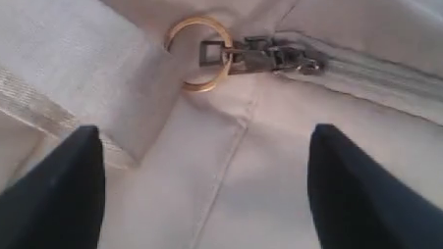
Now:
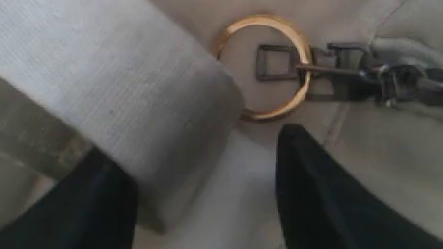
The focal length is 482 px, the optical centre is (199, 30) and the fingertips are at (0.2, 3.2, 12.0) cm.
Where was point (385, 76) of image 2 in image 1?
[276, 54]
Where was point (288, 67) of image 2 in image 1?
[219, 55]
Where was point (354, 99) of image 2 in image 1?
[257, 71]
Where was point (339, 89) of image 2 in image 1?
[249, 66]
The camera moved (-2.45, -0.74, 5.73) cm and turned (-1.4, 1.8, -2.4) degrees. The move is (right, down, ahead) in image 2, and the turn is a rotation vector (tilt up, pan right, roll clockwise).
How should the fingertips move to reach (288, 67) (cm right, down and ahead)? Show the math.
Match in image 1: (219, 55)
Lens distortion: small
Corrected for the turn = (219, 55) rotated by (1.4, -1.8, 2.4) degrees = (203, 44)
Parallax in x = 203 - 288 = -85 px
Pixels from centre = 203 - 199 = 4 px
Depth = (focal length · move right - pixels from centre · move ahead) / parallax = (482 · (-2.45) - 4 · 5.73) / (-85) = (-1180.9 - 22.92) / (-85) = -1203.82 / (-85) = 14.2 cm
Right of the camera = (x - centre x) · depth / focal length = (288 - 199) · 14.2 / 482 = 2.6 cm
Down from the camera = (y - centre y) · depth / focal length = (67 - 30) · 14.2 / 482 = 1.1 cm
From the fingertips = (right, down, depth) - fingertips = (2.6, 1.1, 14.2) - (0.2, 3.2, 12.0) = (2.4, -2.1, 2.2) cm
Between the fingers? no
